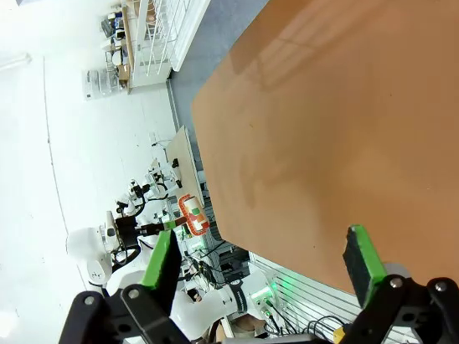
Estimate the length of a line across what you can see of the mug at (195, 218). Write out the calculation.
Physical size ≈ 13.7 cm
Endpoints: (185, 195), (202, 234)
Size in pixels = √((202 − 185)² + (234 − 195)²) = 43 px
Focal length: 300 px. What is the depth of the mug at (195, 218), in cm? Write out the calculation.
Distance from the camera = focal length × physical size / size in pixels = 300 × 13.7 / 43 = 95.6 cm
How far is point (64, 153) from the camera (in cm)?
425.3
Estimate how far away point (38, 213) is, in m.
3.894
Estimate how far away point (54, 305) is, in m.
3.760
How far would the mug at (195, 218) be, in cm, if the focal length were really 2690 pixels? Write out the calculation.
Distance from the camera = focal length × physical size / size in pixels = 2690 × 13.7 / 43 = 857.0 cm
